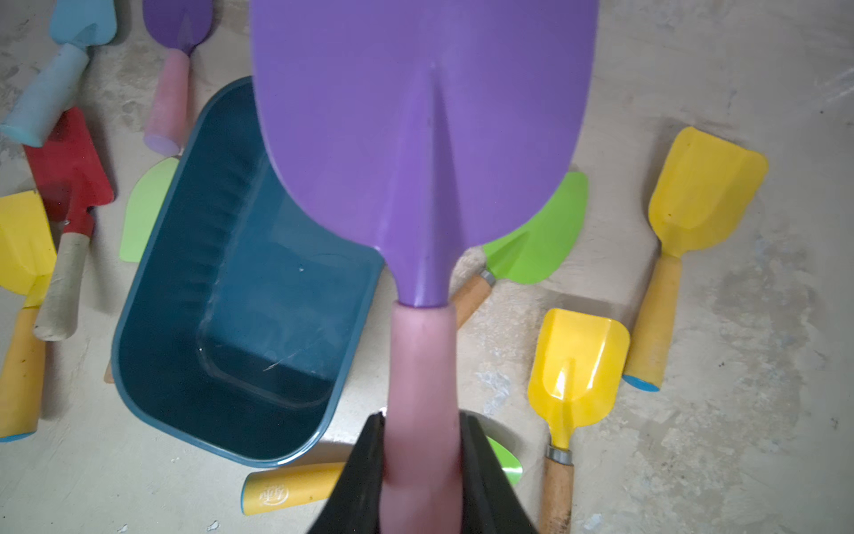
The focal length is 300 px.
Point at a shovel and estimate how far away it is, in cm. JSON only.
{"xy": [713, 175], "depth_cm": 26.0}
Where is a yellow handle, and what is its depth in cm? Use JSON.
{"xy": [656, 317], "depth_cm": 24.0}
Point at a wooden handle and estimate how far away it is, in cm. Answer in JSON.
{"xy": [556, 503], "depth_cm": 23.0}
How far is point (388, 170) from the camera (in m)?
0.072
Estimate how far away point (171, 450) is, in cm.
26.9
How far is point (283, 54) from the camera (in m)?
0.064
